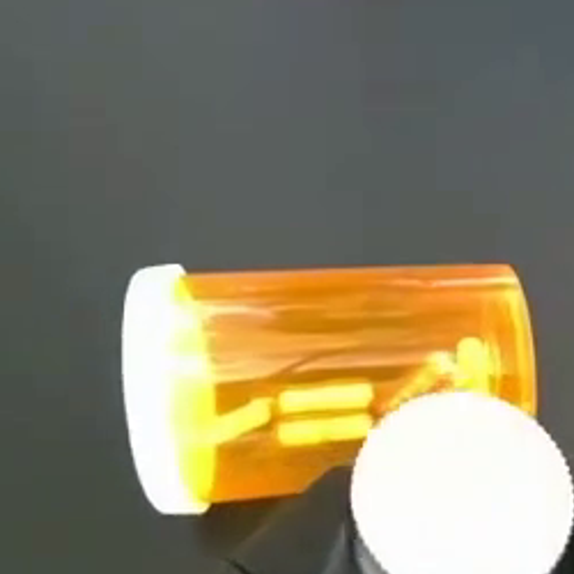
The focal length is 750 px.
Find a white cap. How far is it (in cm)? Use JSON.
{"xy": [464, 503], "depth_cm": 8.8}
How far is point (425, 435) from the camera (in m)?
0.092
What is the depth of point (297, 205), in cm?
18.7
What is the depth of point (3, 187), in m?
0.193
